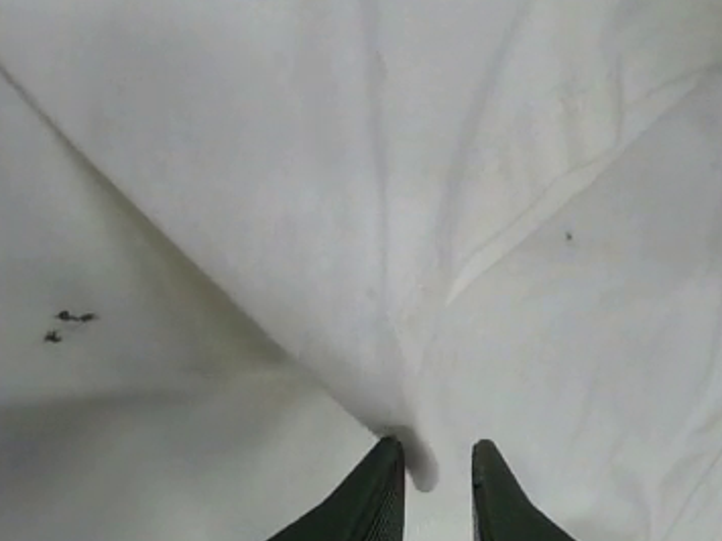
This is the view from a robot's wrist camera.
Input: distance from camera to the surface at [639, 281]?
A. 0.506 m
B. 1.042 m
C. 0.246 m
Output: C.
Input: Which is closest to the camera between the surface at [251, 137] and the surface at [466, 511]?
A. the surface at [466, 511]
B. the surface at [251, 137]
Output: B.
Input: Checking: how far is the surface at [422, 495] from my camera right now?
A. 0.329 m
B. 0.212 m
Output: B.
Input: Camera-to-surface at [289, 505] range?
A. 0.125 m
B. 0.189 m
C. 0.284 m
Output: B.
Input: What's the z-distance of the surface at [198, 297] from the camera?
A. 0.100 m
B. 0.165 m
Output: B.
Input: How far is it from the surface at [639, 281] over to the surface at [289, 505]?
A. 0.069 m
B. 0.036 m
C. 0.131 m
Output: C.
Input: In this picture, how far from the camera is the surface at [596, 354]?
A. 0.242 m
B. 0.062 m
C. 0.122 m
D. 0.031 m
Output: A.
Input: What is the distance between the surface at [466, 511] and the surface at [422, 495], measured point to point?
Output: 0.020 m
